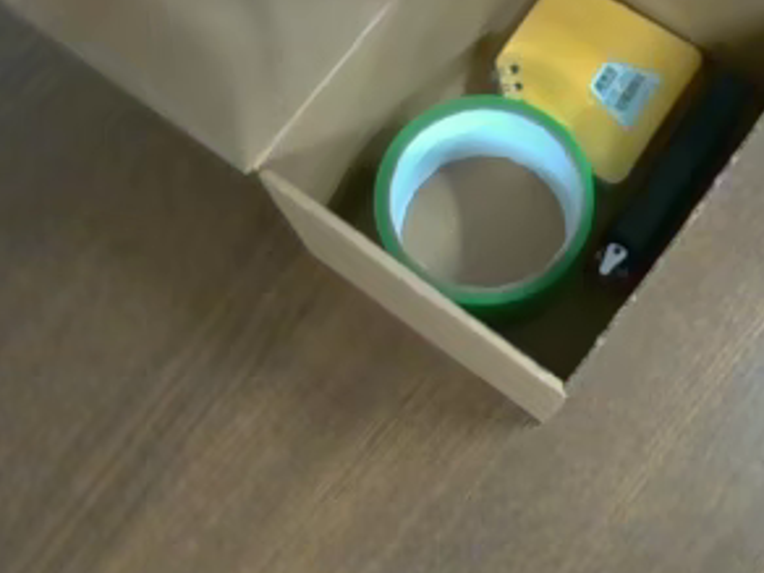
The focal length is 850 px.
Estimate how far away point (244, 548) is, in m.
0.373
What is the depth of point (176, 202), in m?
0.400
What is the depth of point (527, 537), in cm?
37.3
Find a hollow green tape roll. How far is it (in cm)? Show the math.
Pixel: (477, 126)
Opposite edges: (401, 131), (572, 264)
Span in pixels = √((572 − 401)² + (264 − 131)²) = 217 px
Real span ≈ 9.1 cm
Depth = focal length × real span ÷ span in pixels = 850 × 9.1 ÷ 217 = 35.6 cm
